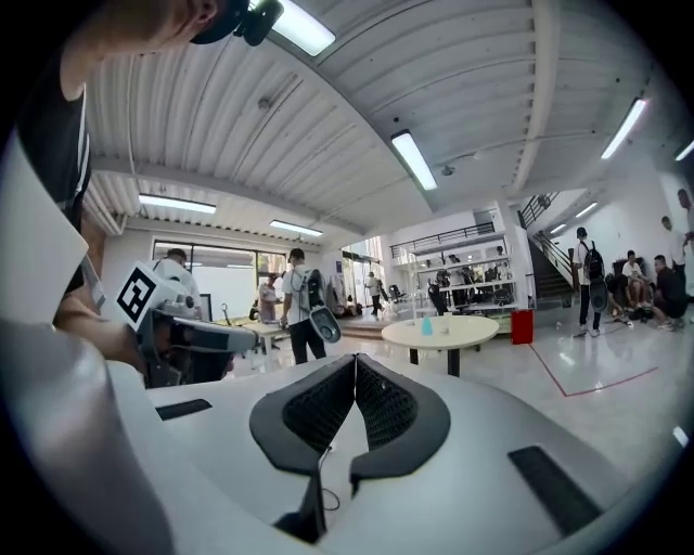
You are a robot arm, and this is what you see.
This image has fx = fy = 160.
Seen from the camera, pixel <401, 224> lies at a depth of 3.91 m.
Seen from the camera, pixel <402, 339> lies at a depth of 1.12 m.
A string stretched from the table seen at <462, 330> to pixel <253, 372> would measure 2.98 m.
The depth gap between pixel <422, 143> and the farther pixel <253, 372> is 0.54 m.
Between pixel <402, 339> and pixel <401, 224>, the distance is 3.40 m.
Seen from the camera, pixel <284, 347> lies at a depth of 3.60 m.
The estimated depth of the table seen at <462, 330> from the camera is 1.09 m.
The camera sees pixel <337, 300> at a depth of 5.68 m.
